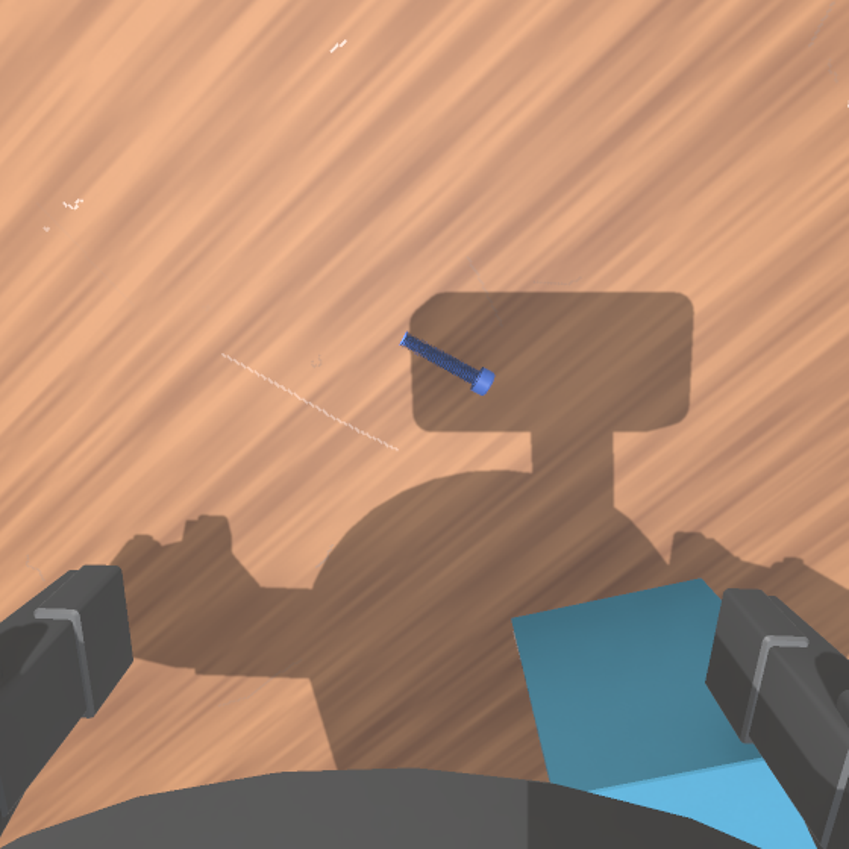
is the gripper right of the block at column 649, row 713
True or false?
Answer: false
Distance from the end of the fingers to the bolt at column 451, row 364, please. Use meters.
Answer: Estimated at 0.059 meters.
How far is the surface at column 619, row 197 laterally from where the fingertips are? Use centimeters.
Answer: Maybe 4.4 centimeters right.
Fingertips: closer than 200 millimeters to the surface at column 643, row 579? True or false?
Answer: true
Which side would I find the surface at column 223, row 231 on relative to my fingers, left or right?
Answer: Looks like left.
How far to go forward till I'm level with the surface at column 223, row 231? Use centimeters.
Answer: Close to 5.0 centimeters.
